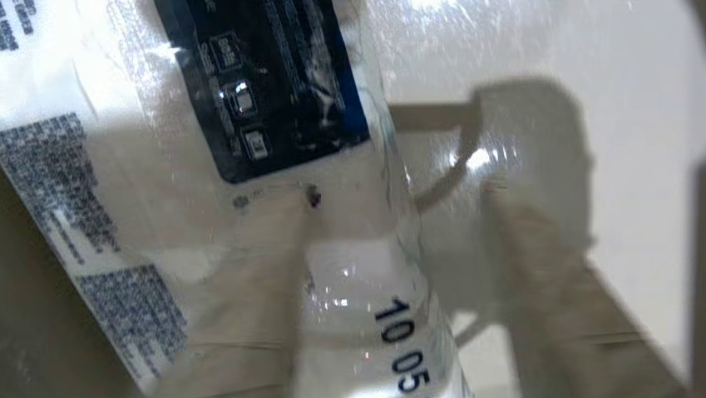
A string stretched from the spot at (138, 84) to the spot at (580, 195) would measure 13.5 cm.
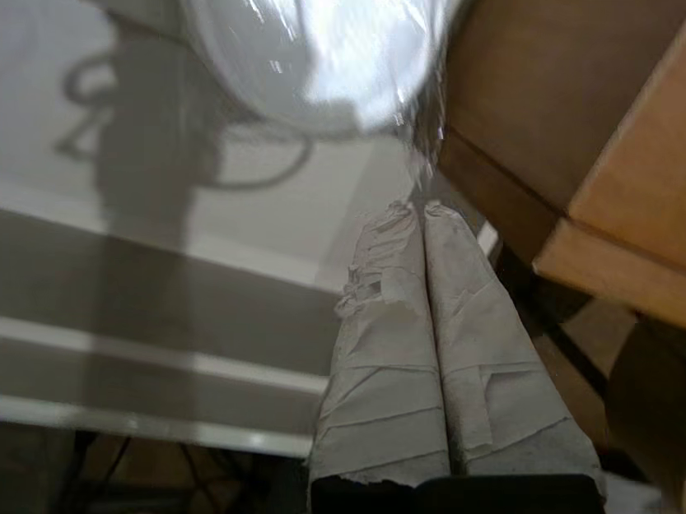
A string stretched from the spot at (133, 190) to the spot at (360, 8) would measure 34.4 cm.
